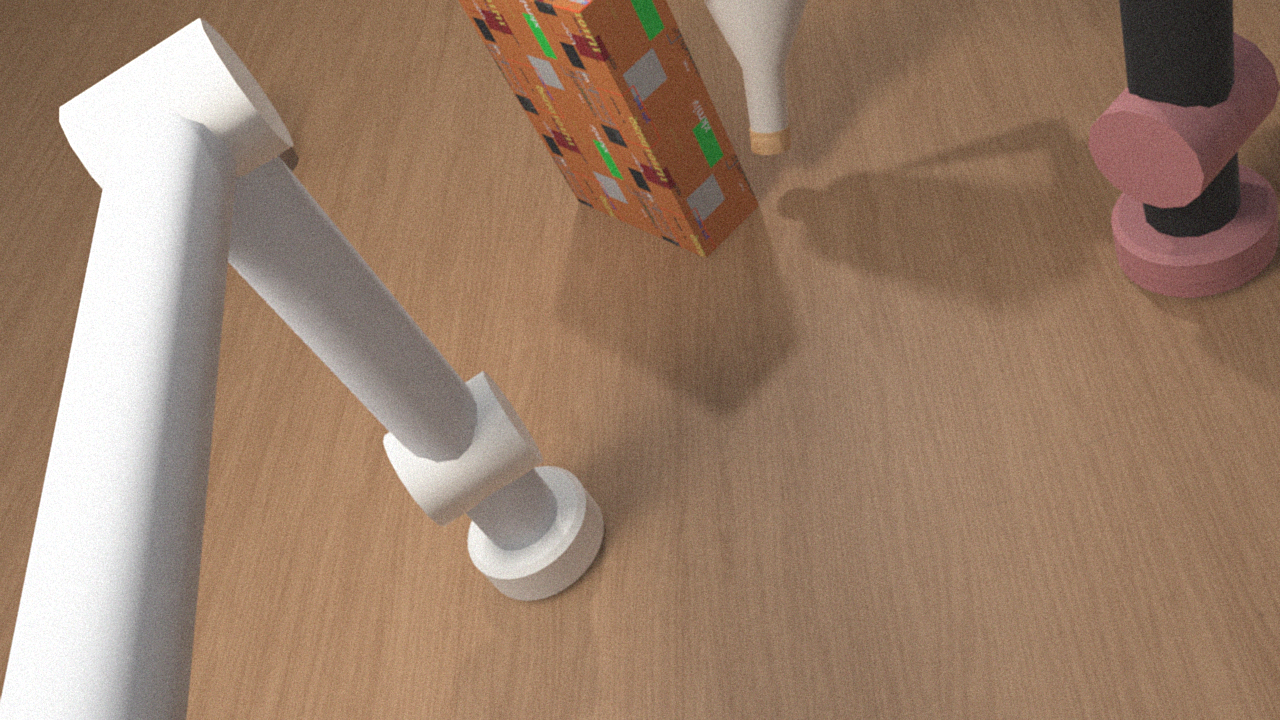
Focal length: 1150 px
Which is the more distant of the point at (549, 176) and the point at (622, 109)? the point at (549, 176)
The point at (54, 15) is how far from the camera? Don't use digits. two thousand eight millimetres
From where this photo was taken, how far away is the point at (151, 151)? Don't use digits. four hundred fifty-five millimetres
